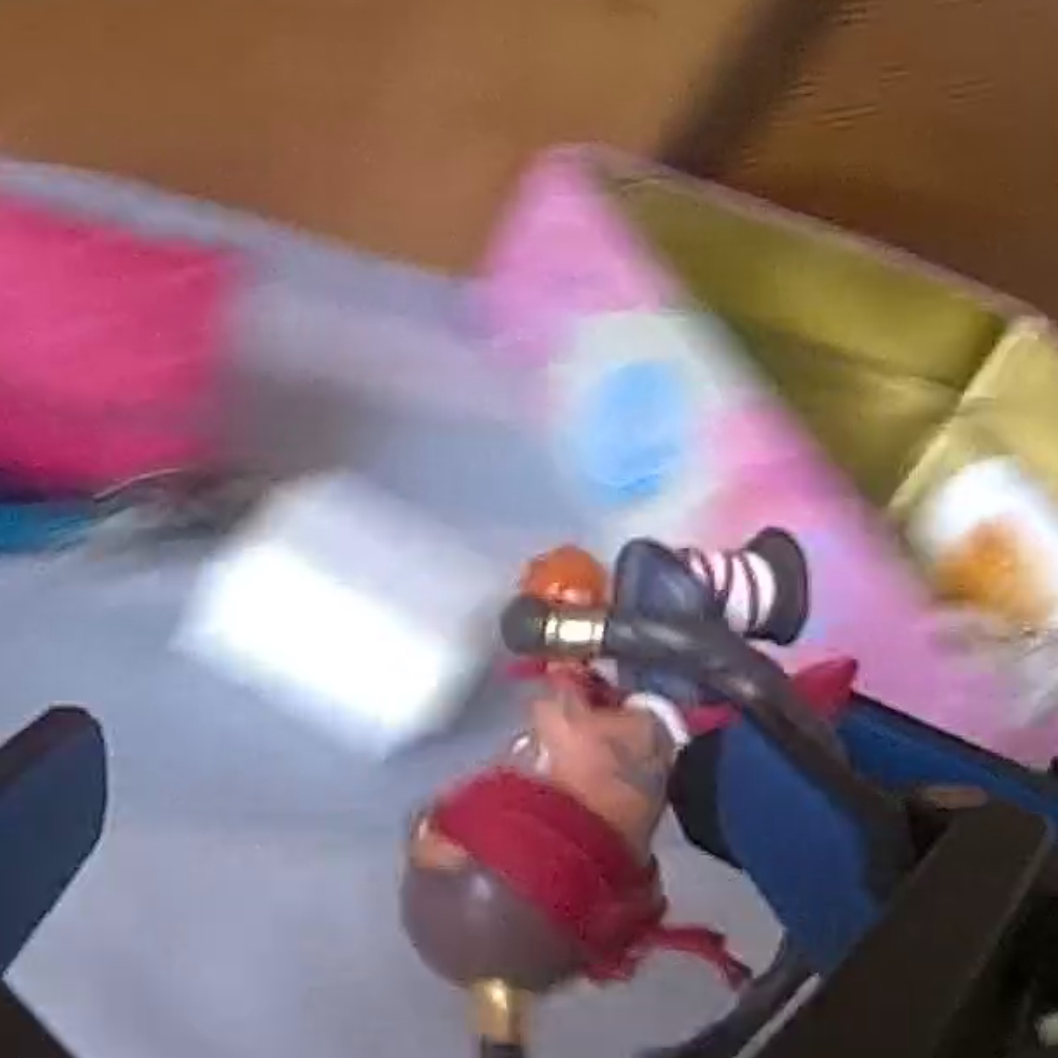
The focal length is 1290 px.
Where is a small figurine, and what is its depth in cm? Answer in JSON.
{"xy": [561, 842], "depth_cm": 13.8}
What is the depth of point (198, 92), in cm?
45.5
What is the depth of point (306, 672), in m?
0.267
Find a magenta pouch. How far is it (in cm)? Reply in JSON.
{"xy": [19, 330], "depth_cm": 27.7}
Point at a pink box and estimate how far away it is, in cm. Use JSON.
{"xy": [717, 425], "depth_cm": 34.3}
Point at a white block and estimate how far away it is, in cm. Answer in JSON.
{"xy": [332, 616], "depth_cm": 26.3}
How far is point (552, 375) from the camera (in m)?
0.431
